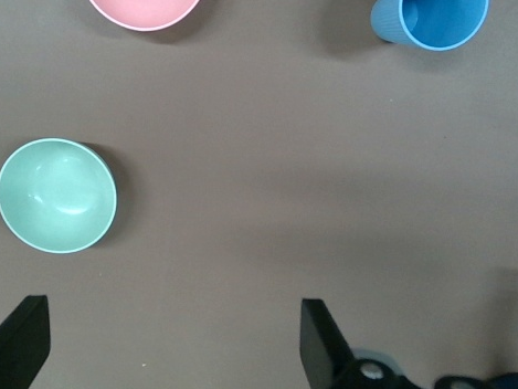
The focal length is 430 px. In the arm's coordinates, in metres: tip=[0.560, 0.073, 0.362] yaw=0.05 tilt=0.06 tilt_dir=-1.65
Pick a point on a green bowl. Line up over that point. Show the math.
Green bowl: at (56, 196)
Going straight down, the gripper lands at: (197, 149)
Gap right in the picture ≈ -0.175 m
Gap up in the picture ≈ -0.054 m
Picture right, in the arm's axes = (cos(yaw), sin(yaw)) = (cos(0.05), sin(0.05)) = (0.999, 0.050)
Picture up, in the arm's axes = (-sin(yaw), cos(yaw)) = (-0.050, 0.999)
Move = gap right · picture right + gap up · picture up = -0.175 · (0.999, 0.050) + (-0.054) · (-0.050, 0.999) = (-0.172, -0.063) m
New position = tip + move = (0.560, 0.073) + (-0.172, -0.063) = (0.388, 0.010) m
Length of the move = √((-0.172)² + (-0.063)²) = 0.183 m
Already lined up (within 0.02 m)? 0.183 ≥ 0.02, so no
